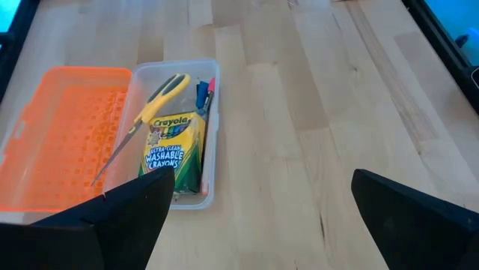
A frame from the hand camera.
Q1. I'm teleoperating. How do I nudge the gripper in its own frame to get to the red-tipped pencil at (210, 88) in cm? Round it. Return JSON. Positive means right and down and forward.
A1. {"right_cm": -6, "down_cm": 0, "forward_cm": 26}

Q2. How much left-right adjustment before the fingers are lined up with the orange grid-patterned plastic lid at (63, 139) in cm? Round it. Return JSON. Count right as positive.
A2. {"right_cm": -27}

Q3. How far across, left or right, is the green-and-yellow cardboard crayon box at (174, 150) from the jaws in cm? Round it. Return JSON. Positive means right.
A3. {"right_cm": -9}

